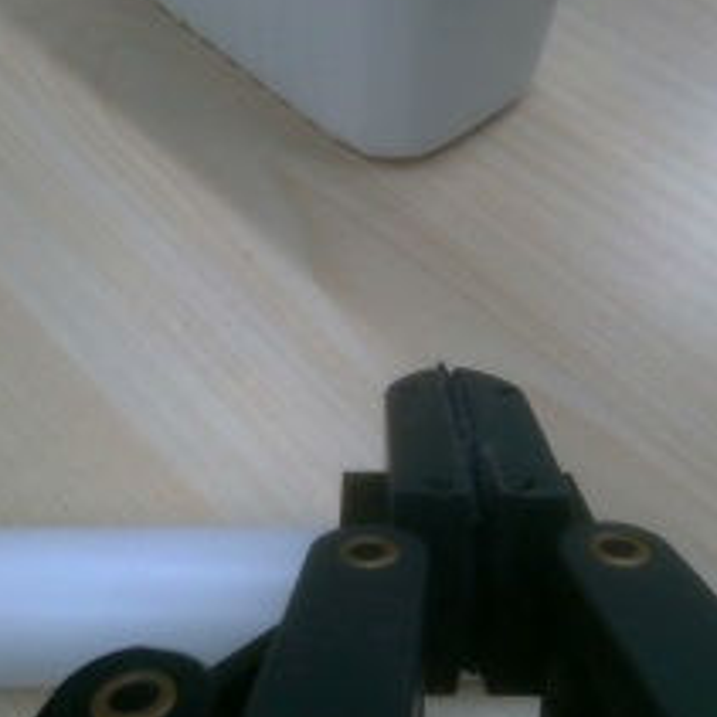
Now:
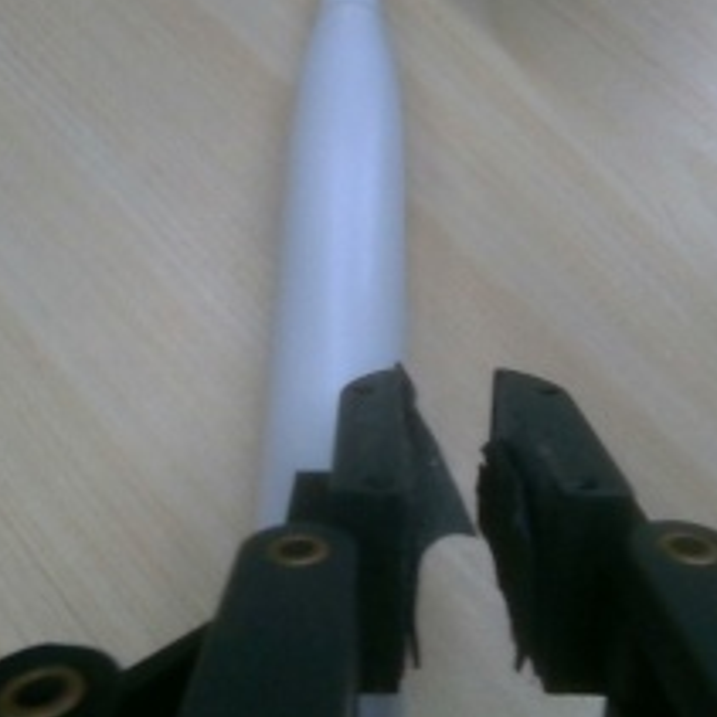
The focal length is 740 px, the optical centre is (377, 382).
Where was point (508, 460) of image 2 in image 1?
on the gripper
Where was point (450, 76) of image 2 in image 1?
[261, 326]
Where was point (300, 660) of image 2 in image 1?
on the gripper
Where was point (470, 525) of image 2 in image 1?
out of view
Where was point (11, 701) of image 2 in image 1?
on the gripper
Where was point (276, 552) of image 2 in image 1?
on the gripper
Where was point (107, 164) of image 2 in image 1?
out of view
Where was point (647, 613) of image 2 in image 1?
on the gripper
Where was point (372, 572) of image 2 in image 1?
on the gripper
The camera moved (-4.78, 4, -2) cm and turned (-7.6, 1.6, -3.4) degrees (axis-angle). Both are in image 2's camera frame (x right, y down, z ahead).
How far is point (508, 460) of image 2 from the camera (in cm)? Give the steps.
Same point in image 1: it moves with the camera, so can't triangulate
Estimated depth ≈ 8.9 cm
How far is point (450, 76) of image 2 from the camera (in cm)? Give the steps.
Same point in image 1: (261, 326)
Lens distortion: small
Corrected for the turn = (261, 326) rotated by (7.6, -1.6, 3.4) degrees = (244, 218)
Parallax in x = 244 - 450 = -206 px
Pixels from centre = 244 - 377 = -133 px
Depth = (focal length * move right - pixels from centre * move ahead) / parallax = (740 * (-4.78) - (-133) * (-2)) / (-206) = (-3537.2 - 266) / (-206) = -3803.2 / (-206) = 18.5 cm
